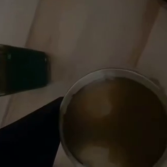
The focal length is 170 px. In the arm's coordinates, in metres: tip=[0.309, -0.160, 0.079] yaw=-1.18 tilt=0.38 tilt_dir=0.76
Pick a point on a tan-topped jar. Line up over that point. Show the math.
Tan-topped jar: pixel (116, 118)
Going straight down, the gripper lands at: (117, 104)
Gap right in the image ≈ 0.000 m
Gap up in the image ≈ -0.004 m
Image right, in the arm's axes = (cos(yaw), sin(yaw)) = (cos(-1.18), sin(-1.18)) = (0.381, -0.925)
Image up, in the arm's axes = (-sin(yaw), cos(yaw)) = (0.925, 0.381)
Move = gap right × image right + gap up × image up = 0.000 × (0.381, -0.925) + (-0.004) × (0.925, 0.381) = (-0.004, -0.002) m
Goal = tip + move = (0.309, -0.160) + (-0.004, -0.002) = (0.305, -0.162) m
Length of the move = √((-0.004)² + (-0.002)²) = 0.004 m
Lined up before moving (within 0.02 m)? 0.004 < 0.02, so yes
